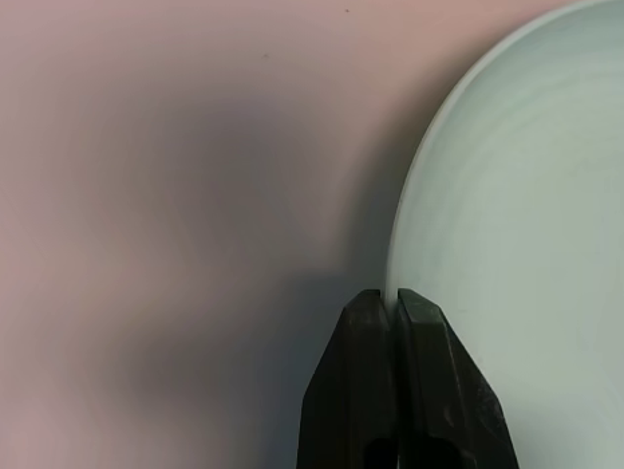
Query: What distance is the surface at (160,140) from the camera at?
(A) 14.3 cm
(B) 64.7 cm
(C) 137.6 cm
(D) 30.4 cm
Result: A
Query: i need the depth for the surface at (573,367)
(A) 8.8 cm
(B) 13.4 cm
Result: B
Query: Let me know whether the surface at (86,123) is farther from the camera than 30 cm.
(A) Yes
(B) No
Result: B
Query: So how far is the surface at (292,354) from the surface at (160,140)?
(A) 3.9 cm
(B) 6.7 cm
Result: B
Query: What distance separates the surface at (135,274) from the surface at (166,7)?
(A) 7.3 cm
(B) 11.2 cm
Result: A
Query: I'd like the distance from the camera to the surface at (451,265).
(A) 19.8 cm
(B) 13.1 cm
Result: B
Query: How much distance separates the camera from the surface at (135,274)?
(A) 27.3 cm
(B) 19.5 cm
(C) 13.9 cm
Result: C
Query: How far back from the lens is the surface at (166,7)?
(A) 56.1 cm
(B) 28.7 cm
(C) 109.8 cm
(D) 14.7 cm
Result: D
